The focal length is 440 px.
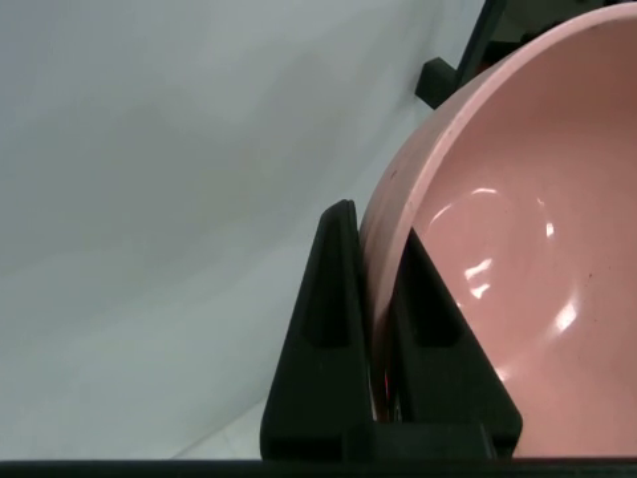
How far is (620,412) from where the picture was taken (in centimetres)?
15.9

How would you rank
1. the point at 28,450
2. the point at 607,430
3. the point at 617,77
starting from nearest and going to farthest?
the point at 617,77, the point at 607,430, the point at 28,450

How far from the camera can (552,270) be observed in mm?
171

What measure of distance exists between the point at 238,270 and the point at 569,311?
0.650 ft

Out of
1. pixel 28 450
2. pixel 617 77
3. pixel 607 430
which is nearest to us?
pixel 617 77

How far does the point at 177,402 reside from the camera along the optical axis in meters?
0.354

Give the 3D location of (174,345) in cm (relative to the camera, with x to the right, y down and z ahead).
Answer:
(-9.0, 6.8, 27.7)

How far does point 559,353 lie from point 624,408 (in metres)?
0.028

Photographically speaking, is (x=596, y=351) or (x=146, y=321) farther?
(x=146, y=321)

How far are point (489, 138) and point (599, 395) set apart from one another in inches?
4.30

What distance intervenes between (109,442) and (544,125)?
13.60 inches

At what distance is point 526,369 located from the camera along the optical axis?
170 millimetres

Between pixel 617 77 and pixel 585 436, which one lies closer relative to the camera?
pixel 617 77

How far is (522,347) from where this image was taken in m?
0.172

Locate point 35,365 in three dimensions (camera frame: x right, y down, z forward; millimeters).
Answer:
(-148, 66, 231)

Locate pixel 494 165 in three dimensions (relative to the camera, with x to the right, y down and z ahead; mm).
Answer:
(62, -26, 153)

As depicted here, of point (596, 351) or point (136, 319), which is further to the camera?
point (136, 319)

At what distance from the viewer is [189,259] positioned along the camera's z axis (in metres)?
0.276

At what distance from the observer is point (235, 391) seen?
440 millimetres

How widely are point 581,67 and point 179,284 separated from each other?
231 millimetres

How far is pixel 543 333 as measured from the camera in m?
0.174

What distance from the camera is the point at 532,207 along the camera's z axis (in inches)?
6.53

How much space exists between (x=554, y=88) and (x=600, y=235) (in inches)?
2.75
